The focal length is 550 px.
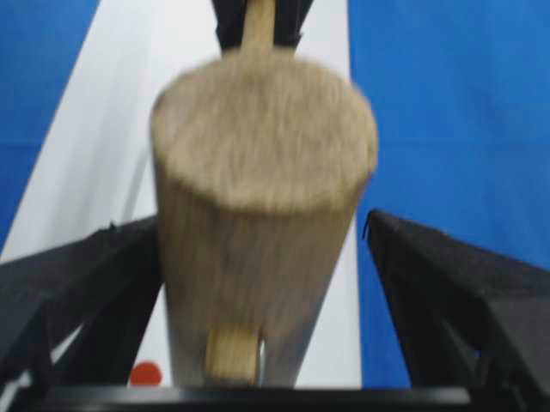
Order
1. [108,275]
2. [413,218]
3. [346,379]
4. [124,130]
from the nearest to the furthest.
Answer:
[108,275], [346,379], [413,218], [124,130]

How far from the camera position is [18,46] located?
485 millimetres

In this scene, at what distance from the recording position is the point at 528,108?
1.350ft

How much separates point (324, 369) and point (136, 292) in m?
0.183

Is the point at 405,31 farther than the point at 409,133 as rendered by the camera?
Yes

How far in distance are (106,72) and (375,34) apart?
0.231 meters

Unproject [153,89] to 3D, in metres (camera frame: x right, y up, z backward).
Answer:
(-0.090, 0.091, -0.438)

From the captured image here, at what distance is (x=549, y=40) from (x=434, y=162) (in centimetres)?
17.6

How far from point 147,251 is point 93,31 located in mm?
406

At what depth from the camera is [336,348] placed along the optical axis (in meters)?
0.305

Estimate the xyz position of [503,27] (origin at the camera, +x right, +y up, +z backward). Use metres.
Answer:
(0.204, 0.151, -0.468)

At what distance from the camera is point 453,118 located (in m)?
0.408

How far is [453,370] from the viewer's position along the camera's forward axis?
12.3 cm

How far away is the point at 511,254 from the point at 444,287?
0.861ft

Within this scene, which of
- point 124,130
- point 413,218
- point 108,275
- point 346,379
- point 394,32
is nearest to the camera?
point 108,275

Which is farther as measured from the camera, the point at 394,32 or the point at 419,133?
the point at 394,32

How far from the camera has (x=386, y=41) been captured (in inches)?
18.28

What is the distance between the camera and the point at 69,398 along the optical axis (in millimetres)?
100

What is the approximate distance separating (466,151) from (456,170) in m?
0.020

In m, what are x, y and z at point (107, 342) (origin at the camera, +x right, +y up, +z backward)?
(-0.038, -0.033, -0.130)

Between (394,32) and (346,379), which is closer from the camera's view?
(346,379)

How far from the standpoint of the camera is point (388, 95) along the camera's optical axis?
426mm

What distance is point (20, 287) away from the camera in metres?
0.098
